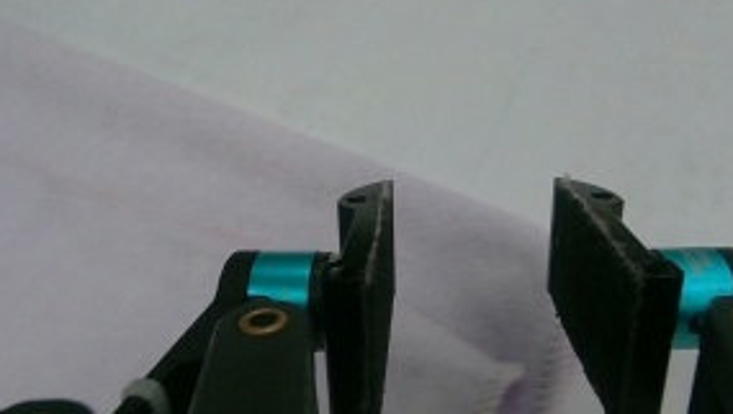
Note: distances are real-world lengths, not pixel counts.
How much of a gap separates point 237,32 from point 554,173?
0.144 metres

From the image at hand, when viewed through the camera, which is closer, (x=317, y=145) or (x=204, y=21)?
(x=317, y=145)

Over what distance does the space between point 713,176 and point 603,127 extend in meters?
0.036

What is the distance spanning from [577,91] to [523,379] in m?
0.101

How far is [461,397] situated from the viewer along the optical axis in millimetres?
141

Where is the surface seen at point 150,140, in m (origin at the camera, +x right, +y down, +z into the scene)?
(-0.078, -0.025, 0.212)

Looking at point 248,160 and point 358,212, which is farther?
point 248,160

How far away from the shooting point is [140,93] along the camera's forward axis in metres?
0.227

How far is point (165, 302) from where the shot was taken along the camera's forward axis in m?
0.173

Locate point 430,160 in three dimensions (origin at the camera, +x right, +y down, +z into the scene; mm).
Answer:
(21, -15, 182)

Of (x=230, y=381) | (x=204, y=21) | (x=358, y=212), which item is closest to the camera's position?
(x=230, y=381)

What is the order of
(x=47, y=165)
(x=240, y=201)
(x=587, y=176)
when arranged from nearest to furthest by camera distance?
(x=587, y=176)
(x=240, y=201)
(x=47, y=165)

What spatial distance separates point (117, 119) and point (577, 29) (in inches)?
6.98

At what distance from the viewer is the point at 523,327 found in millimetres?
147

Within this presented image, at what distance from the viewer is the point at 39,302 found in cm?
18.2

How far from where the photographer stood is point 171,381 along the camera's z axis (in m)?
0.071

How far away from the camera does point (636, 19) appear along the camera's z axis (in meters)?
0.199

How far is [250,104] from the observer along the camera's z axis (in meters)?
0.212

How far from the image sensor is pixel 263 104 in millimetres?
210

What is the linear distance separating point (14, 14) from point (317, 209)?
19.9 cm

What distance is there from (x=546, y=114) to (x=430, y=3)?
2.91 inches

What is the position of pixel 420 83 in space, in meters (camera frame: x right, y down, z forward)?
(0.020, -0.045, 0.202)

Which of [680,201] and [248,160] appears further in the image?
[248,160]
